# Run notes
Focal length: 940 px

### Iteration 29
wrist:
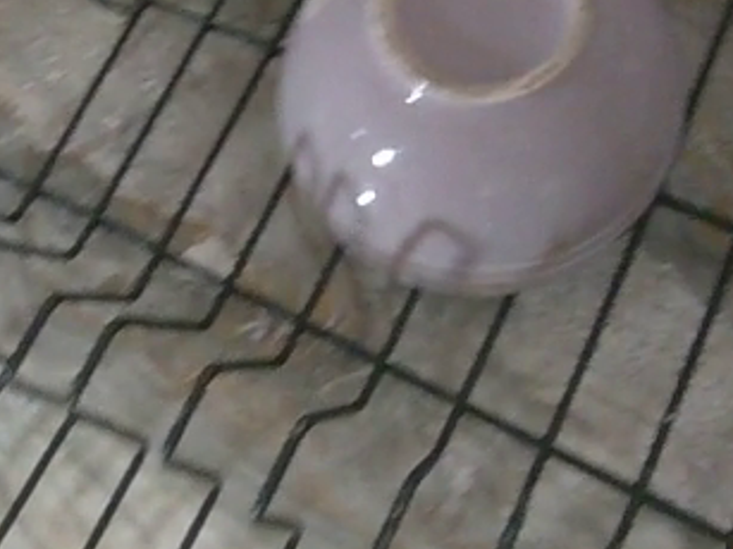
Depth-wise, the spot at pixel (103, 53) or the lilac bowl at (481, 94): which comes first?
The spot at pixel (103, 53) and the lilac bowl at (481, 94) differ in depth, and the closer of them is the lilac bowl at (481, 94).

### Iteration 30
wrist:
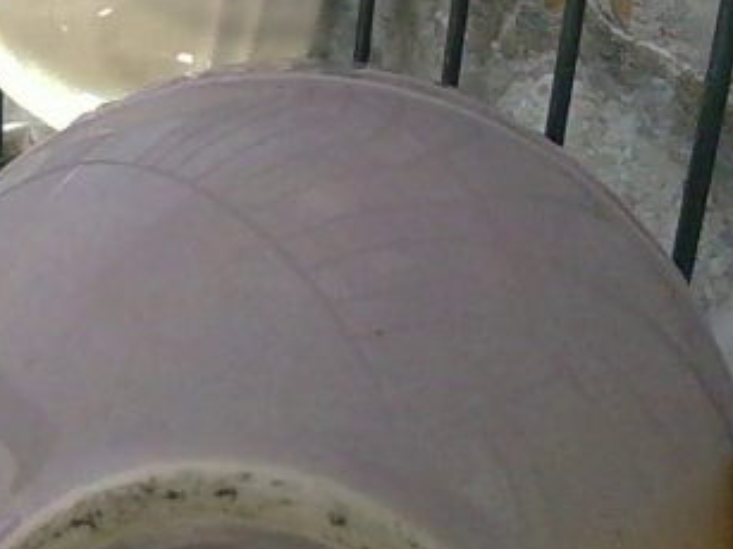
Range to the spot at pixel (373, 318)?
Seen from the camera, the spot at pixel (373, 318) lies at a depth of 8.2 cm.
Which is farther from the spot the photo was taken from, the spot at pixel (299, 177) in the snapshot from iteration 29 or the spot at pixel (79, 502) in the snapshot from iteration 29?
Depth comparison of the spot at pixel (299, 177) in the snapshot from iteration 29 and the spot at pixel (79, 502) in the snapshot from iteration 29: the farther is the spot at pixel (79, 502) in the snapshot from iteration 29.
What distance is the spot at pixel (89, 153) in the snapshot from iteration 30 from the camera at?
The camera depth at the spot at pixel (89, 153) in the snapshot from iteration 30 is 9.6 cm.
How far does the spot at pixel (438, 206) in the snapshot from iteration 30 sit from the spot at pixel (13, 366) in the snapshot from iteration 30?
The spot at pixel (13, 366) in the snapshot from iteration 30 and the spot at pixel (438, 206) in the snapshot from iteration 30 sit about 4.2 cm from each other.
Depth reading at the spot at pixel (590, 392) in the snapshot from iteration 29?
Measured from the camera, the spot at pixel (590, 392) in the snapshot from iteration 29 is 29.1 cm away.
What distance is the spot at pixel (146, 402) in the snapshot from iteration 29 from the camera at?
Judging by eye, the spot at pixel (146, 402) in the snapshot from iteration 29 is 30.2 cm from the camera.
